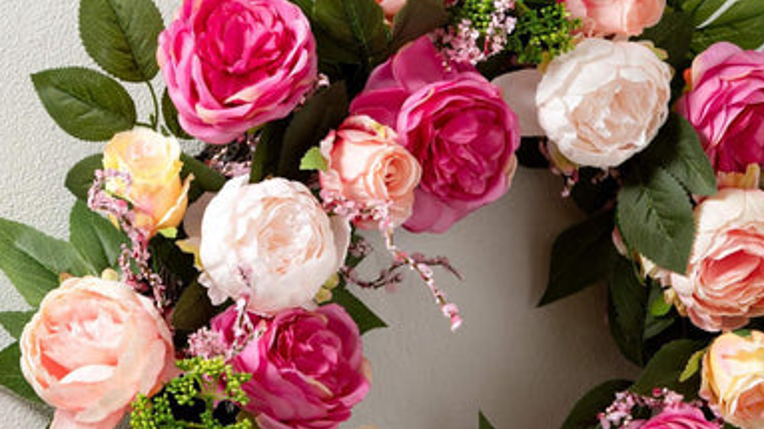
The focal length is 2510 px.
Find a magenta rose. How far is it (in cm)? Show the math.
Position in the image: (443, 132)
Edge pixels: (405, 46), (479, 206)
Size in pixels = √((479 - 405)² + (206 - 46)²) = 176 px
Real size ≈ 9.2 cm
Distance = focal length × real size / size in pixels = 2510 × 9.2 / 176 = 131.2 cm
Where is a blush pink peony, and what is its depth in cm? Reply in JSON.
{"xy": [94, 354], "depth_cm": 127.0}
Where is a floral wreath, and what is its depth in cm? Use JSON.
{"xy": [280, 350], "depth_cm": 128.7}
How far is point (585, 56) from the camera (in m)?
1.34
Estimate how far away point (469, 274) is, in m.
1.45
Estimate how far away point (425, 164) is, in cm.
131.6
